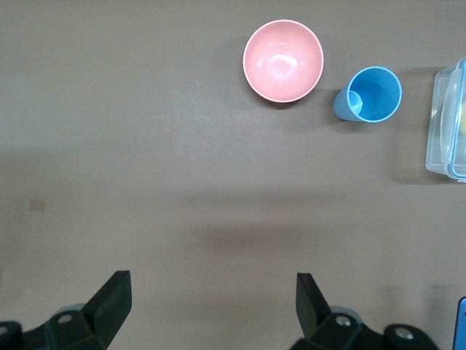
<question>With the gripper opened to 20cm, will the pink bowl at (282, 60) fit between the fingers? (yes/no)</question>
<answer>yes</answer>
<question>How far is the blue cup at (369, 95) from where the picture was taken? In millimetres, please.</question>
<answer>496mm</answer>
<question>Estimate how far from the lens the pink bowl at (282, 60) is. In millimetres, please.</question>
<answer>510mm</answer>
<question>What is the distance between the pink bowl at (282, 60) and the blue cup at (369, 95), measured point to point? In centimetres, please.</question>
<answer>16.6cm</answer>
